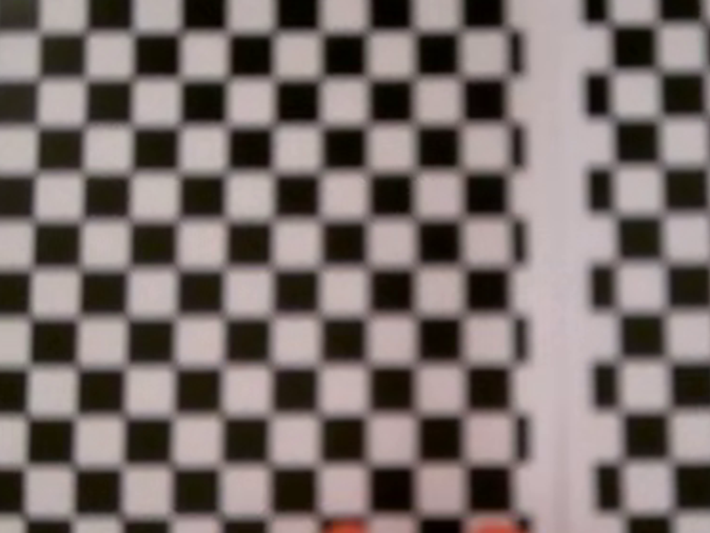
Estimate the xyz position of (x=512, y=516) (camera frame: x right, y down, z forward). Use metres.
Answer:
(0.021, 0.033, 0.087)

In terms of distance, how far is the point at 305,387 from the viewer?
0.294ft

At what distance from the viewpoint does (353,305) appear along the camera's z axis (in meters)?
0.088

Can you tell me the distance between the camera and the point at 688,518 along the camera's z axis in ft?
0.276

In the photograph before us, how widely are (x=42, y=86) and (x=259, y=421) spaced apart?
52 millimetres

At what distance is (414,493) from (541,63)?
59mm

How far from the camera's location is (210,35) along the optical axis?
8.9cm

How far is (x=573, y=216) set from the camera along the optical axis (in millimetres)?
84

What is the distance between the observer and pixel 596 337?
0.084m

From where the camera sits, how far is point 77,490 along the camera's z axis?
0.093 meters

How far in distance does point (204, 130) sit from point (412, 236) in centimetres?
3.0

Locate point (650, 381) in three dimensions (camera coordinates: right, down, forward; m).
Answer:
(0.039, 0.015, 0.084)

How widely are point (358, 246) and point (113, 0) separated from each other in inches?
1.79

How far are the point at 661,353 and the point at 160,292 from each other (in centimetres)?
6.6

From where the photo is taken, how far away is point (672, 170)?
0.082 metres

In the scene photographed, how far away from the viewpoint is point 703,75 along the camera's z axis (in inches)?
3.21

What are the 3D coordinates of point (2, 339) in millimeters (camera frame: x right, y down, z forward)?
(-45, 9, 93)

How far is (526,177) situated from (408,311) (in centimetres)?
2.3
